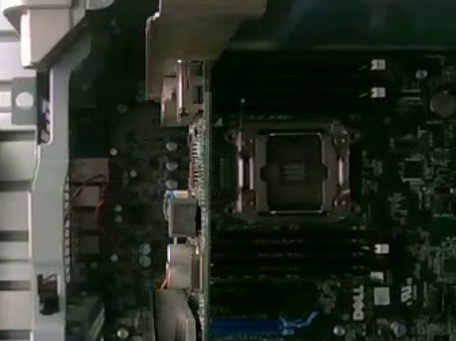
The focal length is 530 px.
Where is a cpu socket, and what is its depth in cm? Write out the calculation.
Location: (294, 163)
Edges: (238, 172), (349, 169)
Span in the image = √((349 − 238)² + (172 − 169)²) = 111 px
Physical span ≈ 8.3 cm
Depth = focal length × physical span ÷ span in the image = 530 × 8.3 ÷ 111 = 39.6 cm
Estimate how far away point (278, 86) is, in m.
0.40
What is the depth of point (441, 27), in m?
0.35
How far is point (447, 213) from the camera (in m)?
0.40
